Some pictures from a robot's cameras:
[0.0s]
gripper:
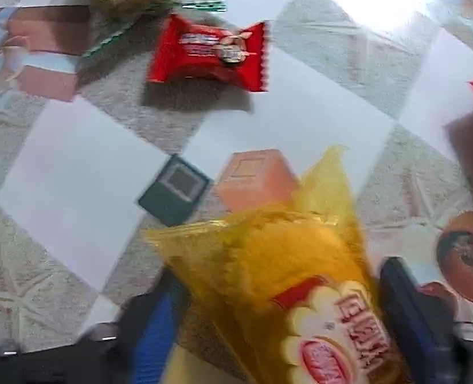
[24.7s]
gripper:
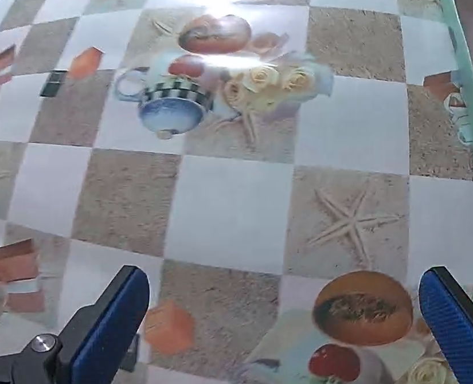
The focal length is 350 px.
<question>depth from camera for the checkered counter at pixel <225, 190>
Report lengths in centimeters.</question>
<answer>About 19.8 centimetres</answer>
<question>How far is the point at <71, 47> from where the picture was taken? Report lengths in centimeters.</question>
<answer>About 25.6 centimetres</answer>
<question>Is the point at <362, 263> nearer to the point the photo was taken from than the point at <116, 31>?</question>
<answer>Yes</answer>
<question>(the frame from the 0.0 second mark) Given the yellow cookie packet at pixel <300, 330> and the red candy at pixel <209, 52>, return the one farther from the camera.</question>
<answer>The red candy</answer>
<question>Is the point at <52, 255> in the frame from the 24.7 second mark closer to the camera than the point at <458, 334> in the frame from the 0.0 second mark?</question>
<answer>No</answer>
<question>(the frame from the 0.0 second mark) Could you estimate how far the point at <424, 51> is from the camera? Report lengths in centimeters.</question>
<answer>About 13.6 centimetres</answer>
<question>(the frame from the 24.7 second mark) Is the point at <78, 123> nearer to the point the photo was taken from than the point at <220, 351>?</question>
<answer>No</answer>
